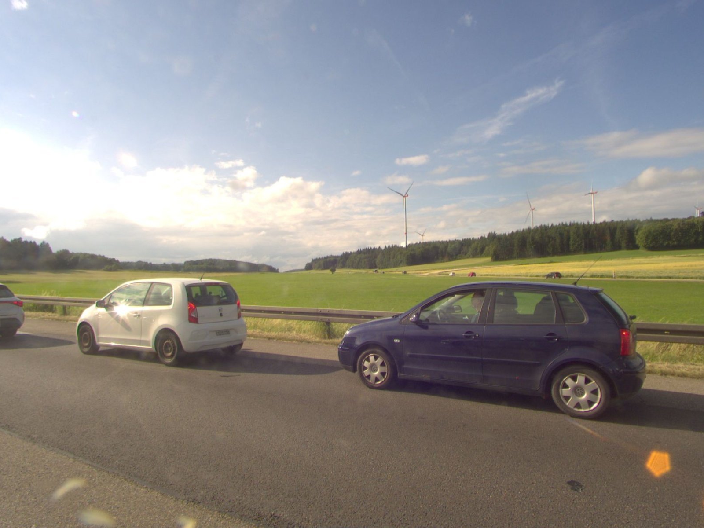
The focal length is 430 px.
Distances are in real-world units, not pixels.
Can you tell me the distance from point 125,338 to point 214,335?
1.72m

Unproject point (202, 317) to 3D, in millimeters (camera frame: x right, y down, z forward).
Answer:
(-2597, 882, 7409)

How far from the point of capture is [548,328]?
4760 millimetres

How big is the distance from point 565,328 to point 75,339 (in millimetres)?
10637

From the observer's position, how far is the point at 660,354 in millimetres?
10840

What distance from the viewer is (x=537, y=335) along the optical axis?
4.84 metres

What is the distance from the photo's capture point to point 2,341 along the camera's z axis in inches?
386

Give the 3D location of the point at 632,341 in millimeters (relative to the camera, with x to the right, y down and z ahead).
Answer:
(2898, 771, 4519)

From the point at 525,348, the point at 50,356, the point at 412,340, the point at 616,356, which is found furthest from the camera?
the point at 50,356

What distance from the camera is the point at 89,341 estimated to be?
327 inches

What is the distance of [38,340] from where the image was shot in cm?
1006

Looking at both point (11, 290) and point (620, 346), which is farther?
point (11, 290)

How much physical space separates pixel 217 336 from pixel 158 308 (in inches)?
43.7

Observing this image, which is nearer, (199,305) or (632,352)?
(632,352)

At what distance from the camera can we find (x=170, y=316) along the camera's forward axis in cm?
731

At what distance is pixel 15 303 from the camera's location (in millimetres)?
10396

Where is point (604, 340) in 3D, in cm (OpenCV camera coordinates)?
(264, 77, 457)

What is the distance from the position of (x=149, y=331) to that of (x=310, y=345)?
11.1 feet

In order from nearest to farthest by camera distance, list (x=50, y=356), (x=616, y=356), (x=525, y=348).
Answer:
(x=616, y=356)
(x=525, y=348)
(x=50, y=356)

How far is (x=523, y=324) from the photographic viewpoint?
227 inches

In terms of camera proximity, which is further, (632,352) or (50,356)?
(50,356)

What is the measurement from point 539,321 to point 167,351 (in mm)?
5866

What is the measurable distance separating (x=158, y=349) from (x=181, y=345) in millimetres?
686
